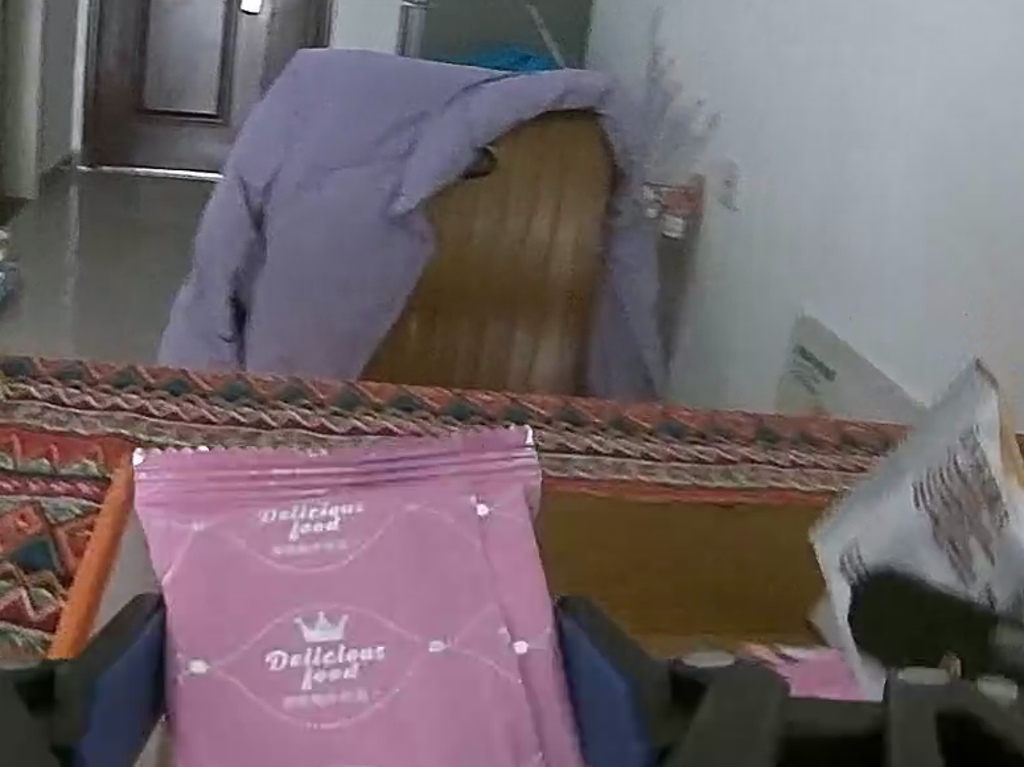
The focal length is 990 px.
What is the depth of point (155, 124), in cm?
452.6
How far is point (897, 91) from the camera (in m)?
1.267
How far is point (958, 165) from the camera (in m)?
1.124
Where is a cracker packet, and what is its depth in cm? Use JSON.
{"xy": [951, 511], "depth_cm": 16.7}
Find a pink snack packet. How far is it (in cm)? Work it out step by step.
Position in the image: (371, 720)
Opposite edges: (169, 675), (559, 660)
Size in the image = sqrt((559 - 169)^2 + (675 - 660)^2) = 390 px
Actual size: about 5.2 cm
Distance from the camera = focal length * actual size / size in the image = 990 * 5.2 / 390 = 13.2 cm
